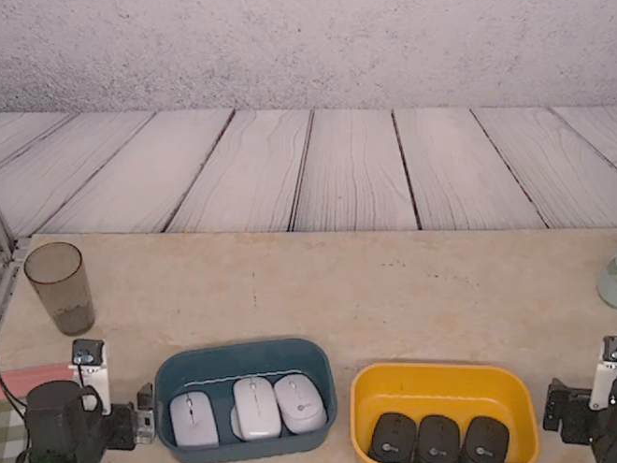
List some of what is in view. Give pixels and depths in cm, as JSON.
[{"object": "brown translucent cup", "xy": [54, 268], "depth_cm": 101.3}]
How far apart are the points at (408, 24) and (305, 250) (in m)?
0.415
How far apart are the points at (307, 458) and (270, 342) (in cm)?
19.5
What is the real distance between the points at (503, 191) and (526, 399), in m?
0.409
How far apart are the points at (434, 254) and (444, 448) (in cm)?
39.7
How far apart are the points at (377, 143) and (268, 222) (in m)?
0.244
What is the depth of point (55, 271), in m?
1.020
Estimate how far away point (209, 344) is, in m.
1.096
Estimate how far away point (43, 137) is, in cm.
112.1
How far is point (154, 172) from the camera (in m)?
1.175
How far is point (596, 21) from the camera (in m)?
0.979
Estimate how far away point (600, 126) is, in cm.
111.2
